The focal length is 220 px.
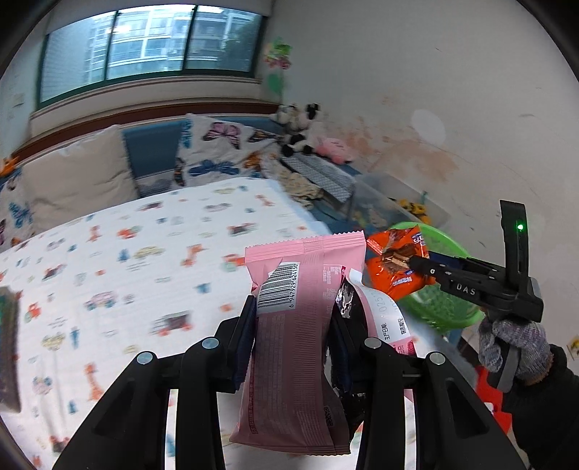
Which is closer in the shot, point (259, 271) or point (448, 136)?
point (259, 271)

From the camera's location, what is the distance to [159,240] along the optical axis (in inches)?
13.00

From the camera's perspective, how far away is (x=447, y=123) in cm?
69.6

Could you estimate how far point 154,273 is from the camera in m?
0.279

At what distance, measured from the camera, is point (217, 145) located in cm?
99.5

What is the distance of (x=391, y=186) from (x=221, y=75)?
1672 millimetres

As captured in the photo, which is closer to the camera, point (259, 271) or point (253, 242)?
point (259, 271)

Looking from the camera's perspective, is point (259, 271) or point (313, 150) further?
point (313, 150)

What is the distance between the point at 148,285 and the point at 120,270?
0.062 metres

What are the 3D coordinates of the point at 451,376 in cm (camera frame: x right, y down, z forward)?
(5.5, 4.4, 5.1)

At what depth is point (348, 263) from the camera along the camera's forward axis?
0.442 feet

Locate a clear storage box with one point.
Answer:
(383, 203)

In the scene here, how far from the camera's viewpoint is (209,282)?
0.291 meters

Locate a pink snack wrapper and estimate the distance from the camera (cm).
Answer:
(289, 354), 9.2 cm

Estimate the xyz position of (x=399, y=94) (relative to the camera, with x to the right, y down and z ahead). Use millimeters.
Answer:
(556, -761, 821)

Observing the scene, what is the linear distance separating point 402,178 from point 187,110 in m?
1.316

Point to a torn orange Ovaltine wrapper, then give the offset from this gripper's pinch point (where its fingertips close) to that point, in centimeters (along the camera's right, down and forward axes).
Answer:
(383,278), offset (11.8, 0.6, 12.8)

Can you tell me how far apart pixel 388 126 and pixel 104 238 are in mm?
1228

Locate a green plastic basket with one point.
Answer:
(445,310)

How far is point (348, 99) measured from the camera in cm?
106.4

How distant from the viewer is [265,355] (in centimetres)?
9.3
